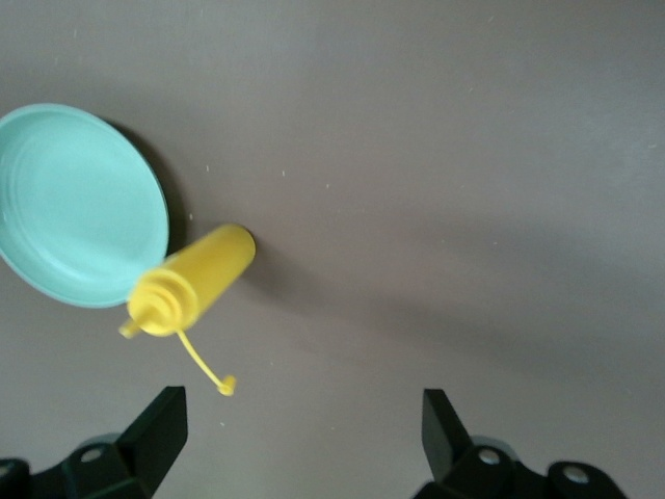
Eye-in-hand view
1. If a rail moved the gripper sideways until it reached the yellow squeeze bottle @ (174, 293), would it carry the gripper right or left in the camera image?
left
2. Drag the plate @ (84, 215) horizontally toward the nearest side edge of the frame. Which of its sides is at the front, left or right?
left
